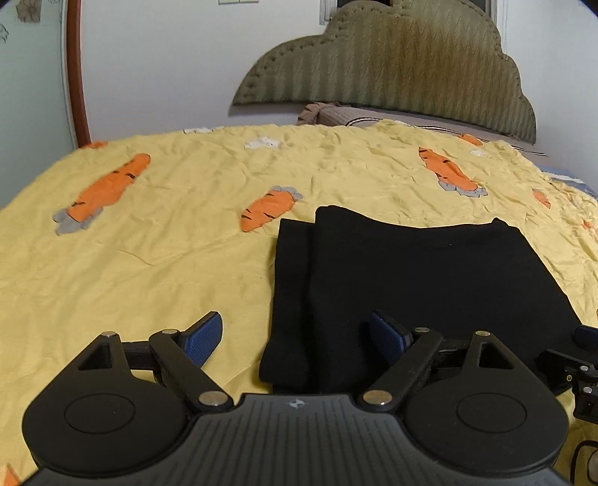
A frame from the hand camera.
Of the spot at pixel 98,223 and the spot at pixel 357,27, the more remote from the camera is the spot at pixel 357,27.
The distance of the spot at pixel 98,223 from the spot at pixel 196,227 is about one hundred twenty-eight millimetres.
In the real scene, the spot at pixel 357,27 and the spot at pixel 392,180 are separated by one thousand thirty-three millimetres, point to point.
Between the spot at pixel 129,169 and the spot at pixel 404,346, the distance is four hundred fifty-one millimetres.
